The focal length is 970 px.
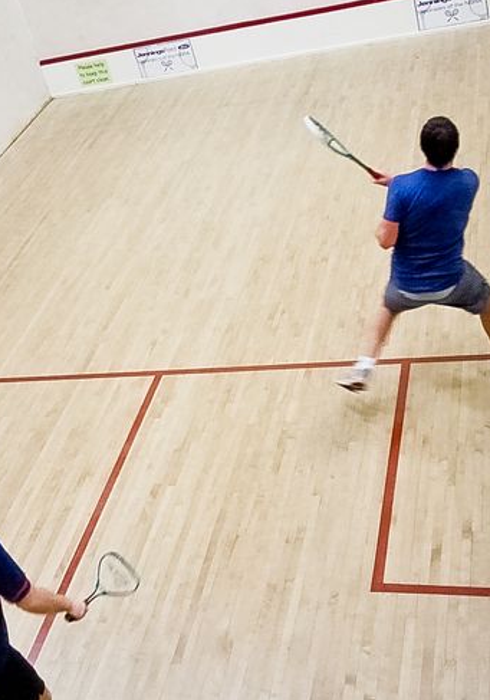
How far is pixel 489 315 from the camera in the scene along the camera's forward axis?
314cm

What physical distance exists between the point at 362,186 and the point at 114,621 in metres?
2.54

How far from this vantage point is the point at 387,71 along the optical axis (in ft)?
18.3

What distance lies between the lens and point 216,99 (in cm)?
593

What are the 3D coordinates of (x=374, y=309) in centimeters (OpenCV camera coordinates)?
(51, -17, 387)

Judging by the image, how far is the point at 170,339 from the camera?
4053 millimetres

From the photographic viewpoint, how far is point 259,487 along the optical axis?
325 cm

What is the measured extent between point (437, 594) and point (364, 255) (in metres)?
1.78

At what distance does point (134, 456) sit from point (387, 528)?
0.99 metres

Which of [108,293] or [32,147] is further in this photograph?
[32,147]

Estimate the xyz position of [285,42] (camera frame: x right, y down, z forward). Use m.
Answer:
(0.26, -1.99, 6.11)

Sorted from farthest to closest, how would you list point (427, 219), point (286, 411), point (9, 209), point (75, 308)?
point (9, 209) → point (75, 308) → point (286, 411) → point (427, 219)

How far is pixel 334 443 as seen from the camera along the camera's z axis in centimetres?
333

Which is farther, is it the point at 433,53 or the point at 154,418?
the point at 433,53

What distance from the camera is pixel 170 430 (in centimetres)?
359

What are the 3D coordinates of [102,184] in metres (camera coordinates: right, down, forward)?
(-0.81, -0.94, 5.40)

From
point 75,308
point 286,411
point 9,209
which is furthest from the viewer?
point 9,209

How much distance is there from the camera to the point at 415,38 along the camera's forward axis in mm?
5882

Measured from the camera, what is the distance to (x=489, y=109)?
487cm

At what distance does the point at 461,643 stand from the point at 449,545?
0.32 m

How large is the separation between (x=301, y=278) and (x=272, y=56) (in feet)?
8.51

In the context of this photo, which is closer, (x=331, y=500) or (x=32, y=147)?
(x=331, y=500)

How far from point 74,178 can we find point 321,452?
2918 mm
